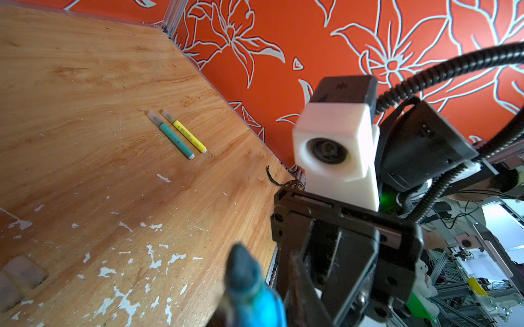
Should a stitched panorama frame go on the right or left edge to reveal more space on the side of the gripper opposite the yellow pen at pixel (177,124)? right
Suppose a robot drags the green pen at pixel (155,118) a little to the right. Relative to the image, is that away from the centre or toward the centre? toward the centre
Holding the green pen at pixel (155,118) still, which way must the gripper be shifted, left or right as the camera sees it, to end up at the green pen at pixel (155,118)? left
